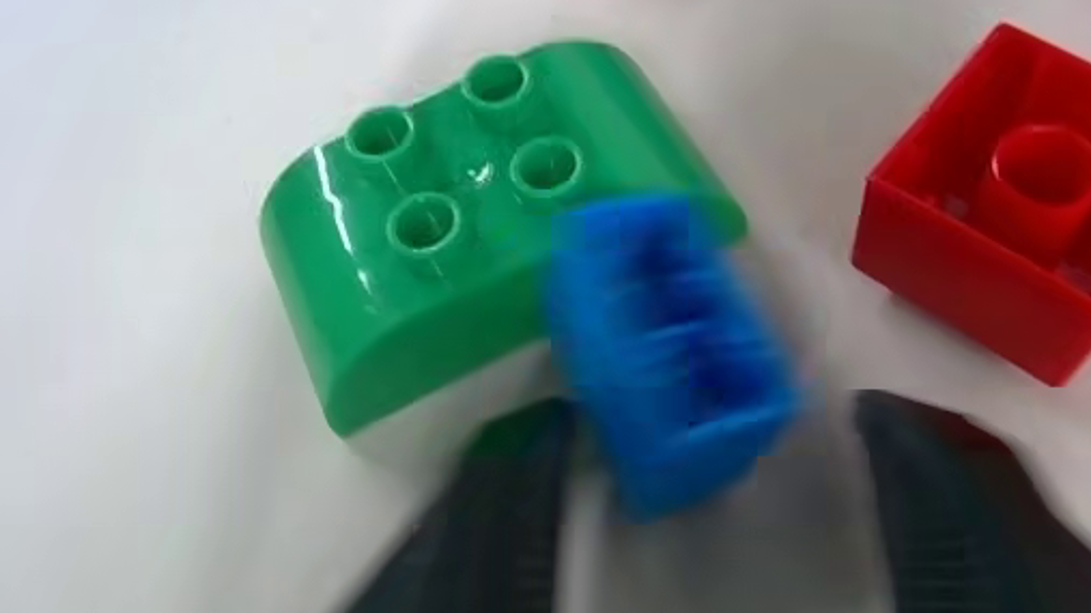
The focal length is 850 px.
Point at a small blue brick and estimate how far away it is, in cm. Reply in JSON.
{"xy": [666, 349], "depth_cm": 8.8}
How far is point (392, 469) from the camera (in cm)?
11.1
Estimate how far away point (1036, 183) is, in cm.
10.0
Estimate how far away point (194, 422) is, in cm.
11.6
